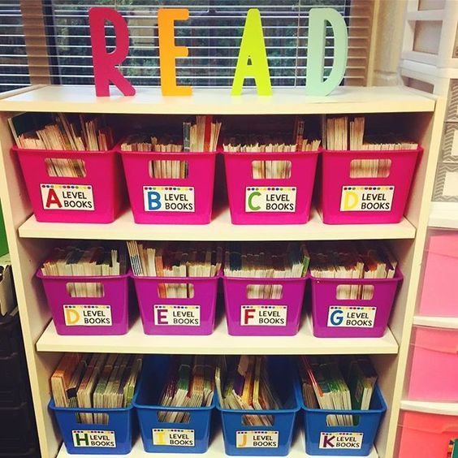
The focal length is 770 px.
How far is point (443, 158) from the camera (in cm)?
156.9
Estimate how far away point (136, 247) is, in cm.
163.9
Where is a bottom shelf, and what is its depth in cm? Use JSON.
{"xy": [210, 453], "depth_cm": 177.5}
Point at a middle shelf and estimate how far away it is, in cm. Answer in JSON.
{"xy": [217, 231], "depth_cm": 159.6}
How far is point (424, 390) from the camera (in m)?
1.693
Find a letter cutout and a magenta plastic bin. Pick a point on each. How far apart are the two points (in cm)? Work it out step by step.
Letter cutout: pixel (106, 58), depth: about 156.1 cm
Magenta plastic bin: pixel (74, 190), depth: about 159.8 cm
Gap in the image plane: about 27.6 cm
Depth gap = 159.8 - 156.1 = 3.7 cm
Total distance = sqrt(gap in the image plane^2 + depth gap^2) = sqrt(27.6^2 + 3.7^2) = 27.8 cm
